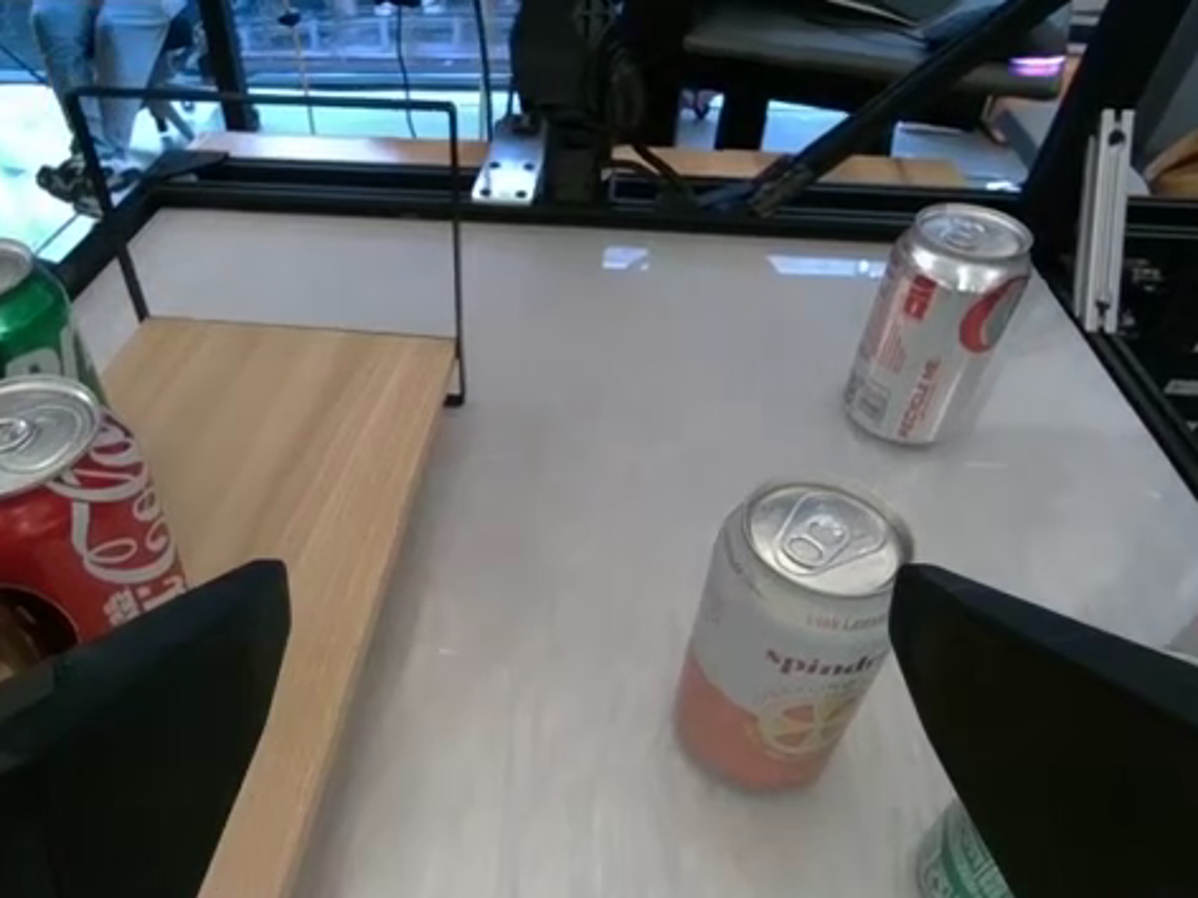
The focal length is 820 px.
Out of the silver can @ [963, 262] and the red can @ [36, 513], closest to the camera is the red can.
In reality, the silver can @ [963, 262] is 63 mm wide.
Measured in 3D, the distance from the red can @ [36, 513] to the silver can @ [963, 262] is 411 mm.
